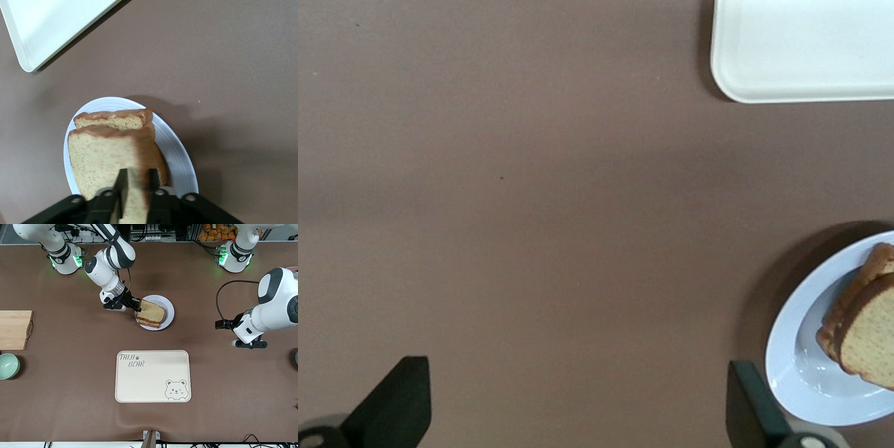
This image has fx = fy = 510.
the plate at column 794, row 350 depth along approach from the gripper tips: 11.8 inches
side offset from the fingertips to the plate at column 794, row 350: Right by 7.1 inches
